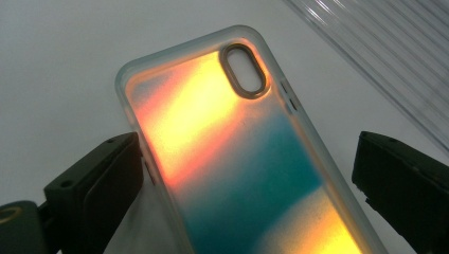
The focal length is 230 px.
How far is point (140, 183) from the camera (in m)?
0.087
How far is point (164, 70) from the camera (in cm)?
11.5
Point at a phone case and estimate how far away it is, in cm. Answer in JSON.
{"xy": [238, 159], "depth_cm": 10.8}
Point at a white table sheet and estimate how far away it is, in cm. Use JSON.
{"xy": [57, 69], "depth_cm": 10.8}
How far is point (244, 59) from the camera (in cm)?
12.4
